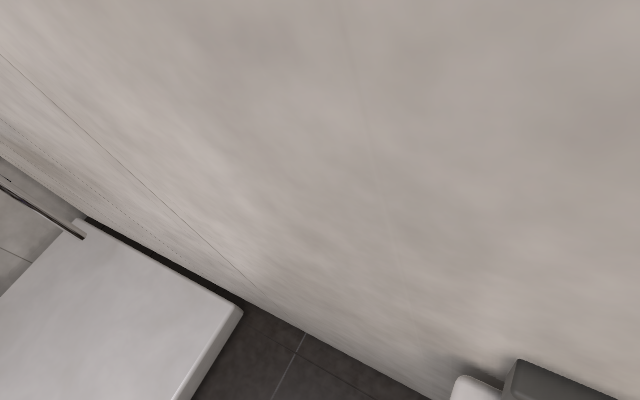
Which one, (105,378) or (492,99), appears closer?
(492,99)

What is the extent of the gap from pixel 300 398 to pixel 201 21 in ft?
5.12

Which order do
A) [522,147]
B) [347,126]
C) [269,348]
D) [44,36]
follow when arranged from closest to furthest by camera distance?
[522,147] → [347,126] → [44,36] → [269,348]

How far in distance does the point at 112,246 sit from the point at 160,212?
1.54 m

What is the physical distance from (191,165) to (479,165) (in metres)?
0.40

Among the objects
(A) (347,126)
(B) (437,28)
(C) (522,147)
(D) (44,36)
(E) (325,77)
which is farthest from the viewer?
(D) (44,36)

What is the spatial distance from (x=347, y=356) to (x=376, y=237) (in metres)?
1.30

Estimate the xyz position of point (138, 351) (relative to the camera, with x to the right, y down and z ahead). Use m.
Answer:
(-0.883, 0.737, 1.689)

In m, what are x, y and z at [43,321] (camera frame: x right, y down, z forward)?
(-1.579, 0.694, 1.983)

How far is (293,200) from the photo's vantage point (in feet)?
1.37

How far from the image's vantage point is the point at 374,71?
20.2cm

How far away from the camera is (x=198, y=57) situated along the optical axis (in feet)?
0.91

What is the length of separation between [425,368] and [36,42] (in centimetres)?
97.6

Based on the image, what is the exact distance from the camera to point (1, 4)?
0.38m

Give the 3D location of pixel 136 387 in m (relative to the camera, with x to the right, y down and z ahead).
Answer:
(-0.836, 0.854, 1.582)

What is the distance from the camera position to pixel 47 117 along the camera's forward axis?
695mm

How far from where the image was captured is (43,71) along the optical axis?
19.08 inches

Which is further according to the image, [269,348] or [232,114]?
[269,348]

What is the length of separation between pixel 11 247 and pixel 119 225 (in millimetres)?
1001

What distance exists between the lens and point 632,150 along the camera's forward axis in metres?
0.16

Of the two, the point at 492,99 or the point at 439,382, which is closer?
the point at 492,99

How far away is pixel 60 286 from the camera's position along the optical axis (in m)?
2.11

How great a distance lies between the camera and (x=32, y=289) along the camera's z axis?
2166 millimetres
